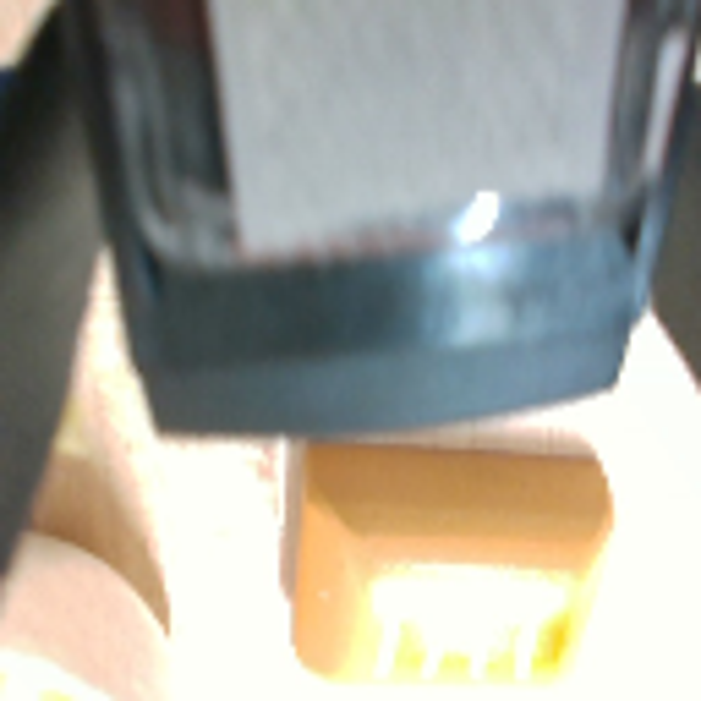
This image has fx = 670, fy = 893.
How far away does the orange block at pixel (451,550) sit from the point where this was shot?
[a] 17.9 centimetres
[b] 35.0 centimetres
[a]
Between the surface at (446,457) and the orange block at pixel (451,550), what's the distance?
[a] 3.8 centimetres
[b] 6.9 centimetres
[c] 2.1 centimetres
[c]
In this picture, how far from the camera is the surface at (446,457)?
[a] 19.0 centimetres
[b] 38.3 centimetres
[a]
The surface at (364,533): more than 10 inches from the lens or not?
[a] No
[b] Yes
[a]
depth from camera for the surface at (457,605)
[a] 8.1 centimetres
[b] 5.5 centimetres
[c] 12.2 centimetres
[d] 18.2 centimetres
[d]
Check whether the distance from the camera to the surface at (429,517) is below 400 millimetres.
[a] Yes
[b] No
[a]
